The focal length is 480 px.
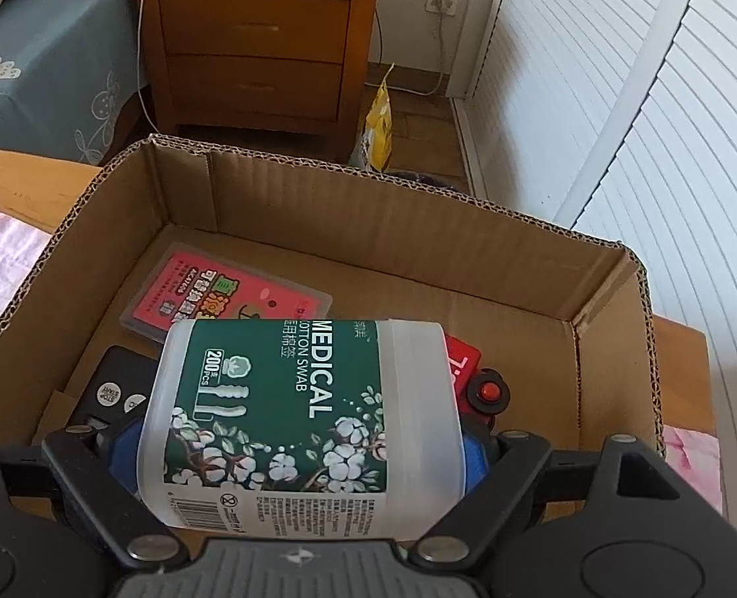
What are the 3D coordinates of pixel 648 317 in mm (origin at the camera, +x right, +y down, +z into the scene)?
(125, 8, 192)

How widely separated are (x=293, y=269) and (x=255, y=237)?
0.03m

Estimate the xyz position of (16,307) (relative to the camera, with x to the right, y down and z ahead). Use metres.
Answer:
(-0.133, 0.004, 0.152)

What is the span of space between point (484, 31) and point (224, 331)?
1.34 meters

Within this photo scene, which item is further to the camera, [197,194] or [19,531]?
[197,194]

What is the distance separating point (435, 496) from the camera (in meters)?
0.10

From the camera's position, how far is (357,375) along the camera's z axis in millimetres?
118

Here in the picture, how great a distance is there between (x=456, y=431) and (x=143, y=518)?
0.238 ft

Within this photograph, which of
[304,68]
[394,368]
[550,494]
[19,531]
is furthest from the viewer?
[304,68]

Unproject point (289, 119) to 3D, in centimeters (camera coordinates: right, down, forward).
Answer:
(-16.9, -40.2, 103.7)

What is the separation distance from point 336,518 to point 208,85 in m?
1.05

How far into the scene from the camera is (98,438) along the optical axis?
9.5cm

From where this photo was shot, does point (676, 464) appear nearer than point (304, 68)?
Yes

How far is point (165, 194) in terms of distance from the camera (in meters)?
0.24

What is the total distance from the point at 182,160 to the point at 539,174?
78.8cm

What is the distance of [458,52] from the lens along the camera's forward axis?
1.26 meters

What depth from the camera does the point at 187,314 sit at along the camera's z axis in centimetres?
21.4

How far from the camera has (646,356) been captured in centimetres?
18.1

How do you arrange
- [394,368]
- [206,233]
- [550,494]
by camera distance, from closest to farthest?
[550,494] → [394,368] → [206,233]

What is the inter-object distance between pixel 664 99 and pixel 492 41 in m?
0.82

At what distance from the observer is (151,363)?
0.629 ft

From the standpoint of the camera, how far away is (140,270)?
0.777 ft

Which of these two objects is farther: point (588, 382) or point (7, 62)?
point (7, 62)
